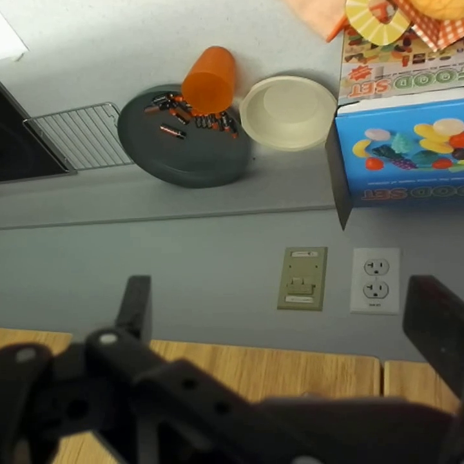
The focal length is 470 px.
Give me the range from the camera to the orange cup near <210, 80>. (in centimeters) About 68.5 cm.
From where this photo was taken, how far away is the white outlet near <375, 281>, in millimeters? About 711 mm.
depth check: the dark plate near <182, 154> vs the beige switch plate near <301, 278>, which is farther The dark plate.
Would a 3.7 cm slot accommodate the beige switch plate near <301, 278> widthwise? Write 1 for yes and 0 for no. 0
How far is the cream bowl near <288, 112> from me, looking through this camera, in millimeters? About 799 mm.
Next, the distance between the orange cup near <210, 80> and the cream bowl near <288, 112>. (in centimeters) About 18.0 cm.
